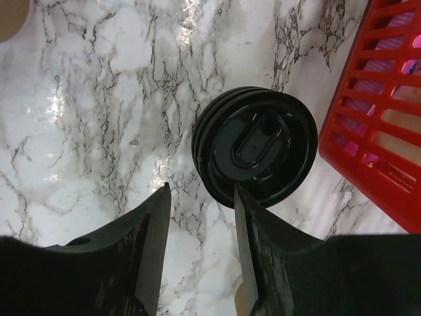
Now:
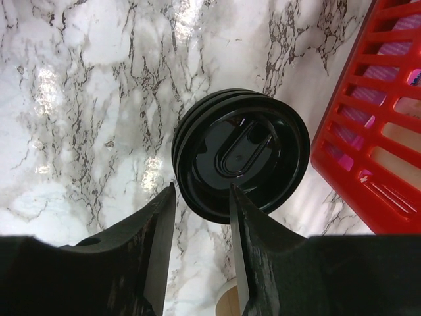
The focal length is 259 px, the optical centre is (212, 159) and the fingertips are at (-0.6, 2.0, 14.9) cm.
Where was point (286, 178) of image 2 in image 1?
[297, 166]
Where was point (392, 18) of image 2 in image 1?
[386, 16]
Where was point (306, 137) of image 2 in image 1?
[313, 126]
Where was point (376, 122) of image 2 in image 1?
[377, 110]
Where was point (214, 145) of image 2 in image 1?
[229, 138]
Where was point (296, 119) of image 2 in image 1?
[303, 110]
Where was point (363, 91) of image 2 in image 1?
[364, 84]
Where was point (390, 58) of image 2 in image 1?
[386, 52]
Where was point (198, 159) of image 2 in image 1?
[216, 153]
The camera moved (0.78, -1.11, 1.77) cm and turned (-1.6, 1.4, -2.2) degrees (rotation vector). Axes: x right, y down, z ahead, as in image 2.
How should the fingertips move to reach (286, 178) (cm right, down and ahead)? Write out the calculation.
Same point in image 1: (297, 166)
Lens distortion: small
With the camera's turn undone = (297, 166) rotated by (1.6, -1.4, 2.2) degrees = (290, 162)
Parallax in y = 162 - 178 = -16 px
Pixels from centre = 162 - 159 = 3 px
Depth = (focal length * move down - pixels from centre * move ahead) / parallax = (259 * (-1.11) - 3 * 1.77) / (-16) = (-287.49 - 5.31) / (-16) = -292.8 / (-16) = 18.3 cm
Right of the camera = (x - centre x) * depth / focal length = (286 - 212) * 18.3 / 259 = 5.2 cm
Down from the camera = (y - centre y) * depth / focal length = (178 - 159) * 18.3 / 259 = 1.3 cm
From the fingertips = (right, down, depth) - fingertips = (5.2, 1.3, 18.3) - (-0.6, 2.0, 14.9) = (5.8, -0.7, 3.4) cm
Between the fingers? no
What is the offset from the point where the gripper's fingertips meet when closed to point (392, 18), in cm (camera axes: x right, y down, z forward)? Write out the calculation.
Same point in image 1: (386, 16)
Lens distortion: small
With the camera's turn undone = (386, 16) rotated by (1.6, -1.4, 2.2) degrees = (385, 16)
Parallax in x = 385 - 392 = -7 px, too small to triangulate
Estimated depth: about 15.9 cm
Right of the camera: about 11.2 cm
Down from the camera: about -8.8 cm
From the fingertips = (right, down, depth) - fingertips = (11.2, -8.8, 15.9) - (-0.6, 2.0, 14.9) = (11.8, -10.8, 1.0) cm
Between the fingers? no
